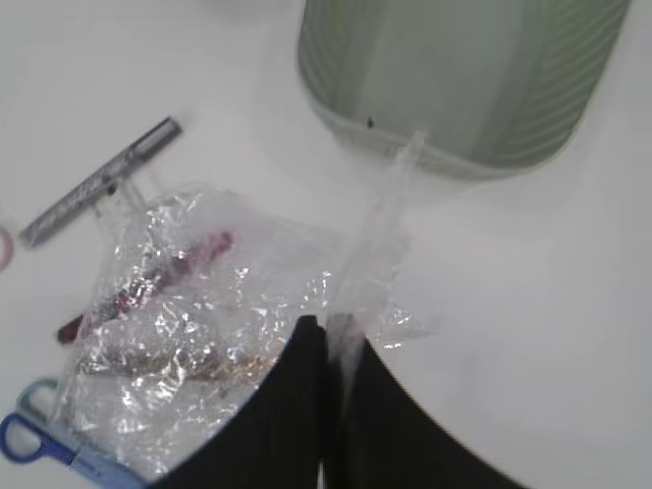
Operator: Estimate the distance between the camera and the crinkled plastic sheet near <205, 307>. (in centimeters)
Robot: roughly 34.4cm
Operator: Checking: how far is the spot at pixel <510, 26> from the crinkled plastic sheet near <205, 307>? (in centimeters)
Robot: roughly 28.4cm
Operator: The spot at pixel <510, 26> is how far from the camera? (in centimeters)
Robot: roughly 34.4cm
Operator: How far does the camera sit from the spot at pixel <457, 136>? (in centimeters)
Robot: roughly 34.2cm
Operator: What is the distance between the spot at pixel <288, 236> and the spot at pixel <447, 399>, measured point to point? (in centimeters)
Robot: roughly 15.1cm
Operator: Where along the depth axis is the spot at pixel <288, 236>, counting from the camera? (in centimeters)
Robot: roughly 34.5cm
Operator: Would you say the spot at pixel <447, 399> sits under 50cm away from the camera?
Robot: yes
